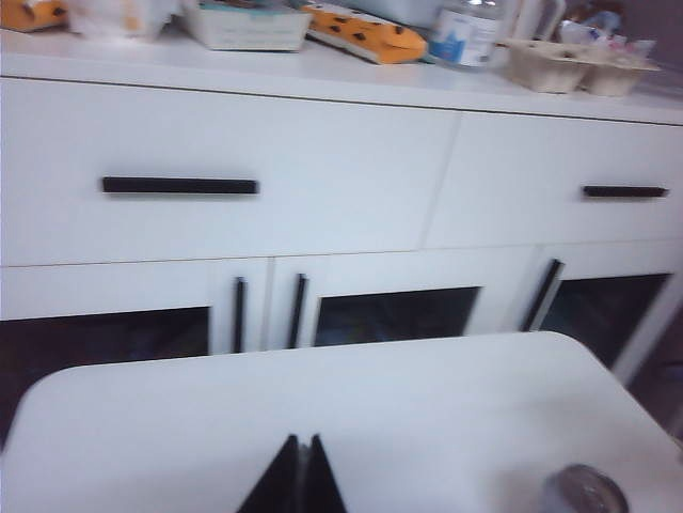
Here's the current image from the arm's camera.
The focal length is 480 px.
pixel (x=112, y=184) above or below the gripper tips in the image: above
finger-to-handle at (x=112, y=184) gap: 447 mm
